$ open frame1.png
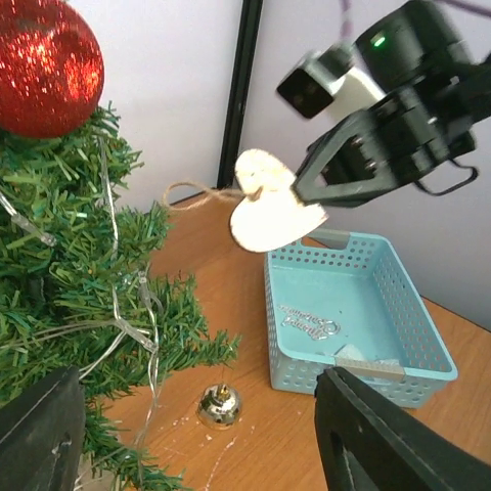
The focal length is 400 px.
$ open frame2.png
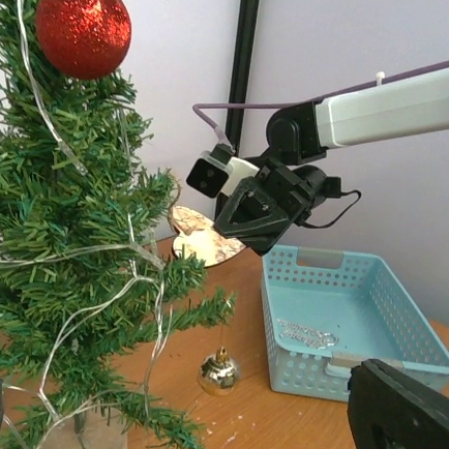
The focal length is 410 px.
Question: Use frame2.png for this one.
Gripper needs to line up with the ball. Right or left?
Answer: left

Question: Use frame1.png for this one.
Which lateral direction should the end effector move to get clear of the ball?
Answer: right

